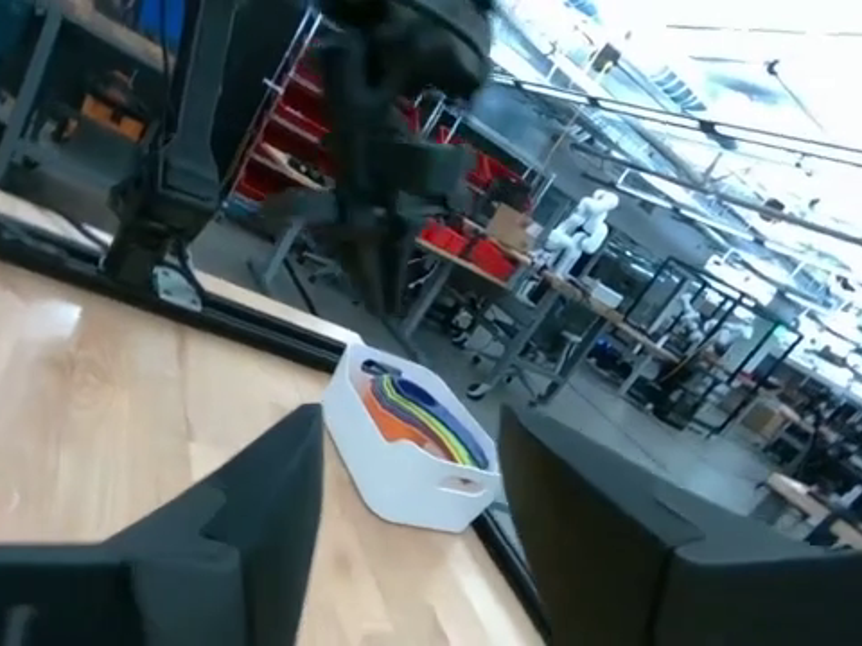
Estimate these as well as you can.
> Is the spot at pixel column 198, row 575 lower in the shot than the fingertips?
Yes.
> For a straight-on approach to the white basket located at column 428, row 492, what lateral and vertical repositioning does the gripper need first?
2.1 inches to the right and 10.0 inches down.
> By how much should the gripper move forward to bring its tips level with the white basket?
I'd say 12.7 inches.
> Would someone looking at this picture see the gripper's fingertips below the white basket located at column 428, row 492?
No.
